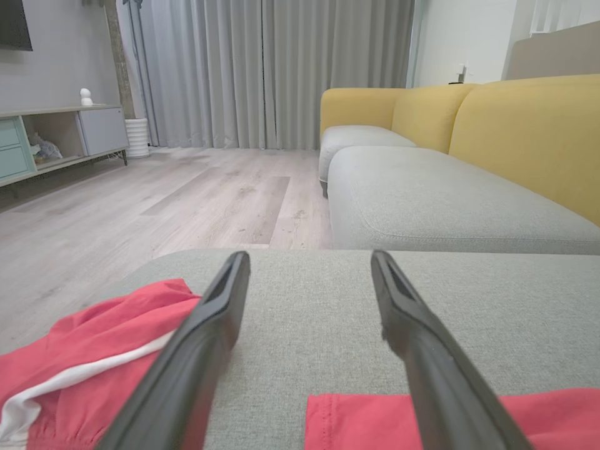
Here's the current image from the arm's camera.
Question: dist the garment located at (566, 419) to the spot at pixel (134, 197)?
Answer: 2.11 metres

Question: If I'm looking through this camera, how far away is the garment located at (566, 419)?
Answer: 0.17 metres

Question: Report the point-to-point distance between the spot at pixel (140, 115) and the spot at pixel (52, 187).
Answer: 1.81 metres

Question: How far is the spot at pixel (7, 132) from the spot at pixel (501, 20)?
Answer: 2.75 metres

